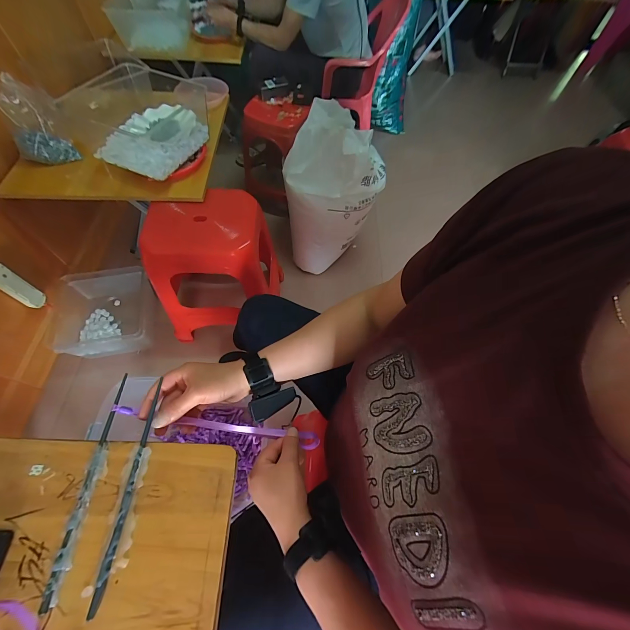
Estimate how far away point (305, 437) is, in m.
0.41
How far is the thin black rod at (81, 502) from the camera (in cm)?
34.4
